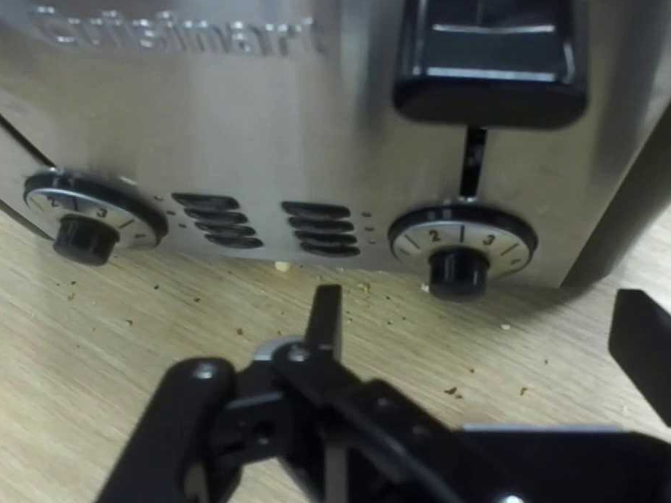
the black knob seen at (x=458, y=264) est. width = 19mm.
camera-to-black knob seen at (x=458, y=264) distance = 177mm.
